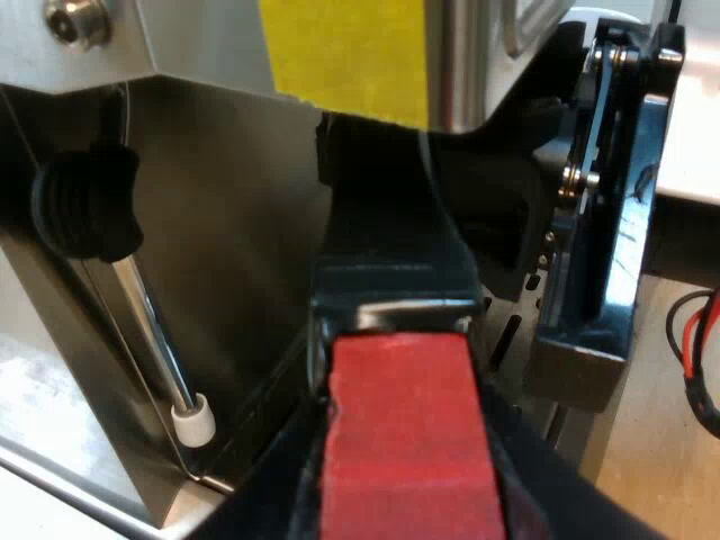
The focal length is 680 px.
- the espresso machine seen at column 225, row 259 to the steam wand seen at column 158, row 338 straight line: 4.2cm.
- depth of the steam wand seen at column 158, row 338: 20.8cm.
- depth of the ribbed black grip seen at column 84, row 208: 16.9cm.
- point column 195, row 513 or point column 23, row 369 nearer camera: Point column 195, row 513.
- point column 97, row 466 rearward offset from point column 513, row 514: 16.1cm.
- the espresso machine seen at column 225, row 259 depth estimate: 23.9cm.
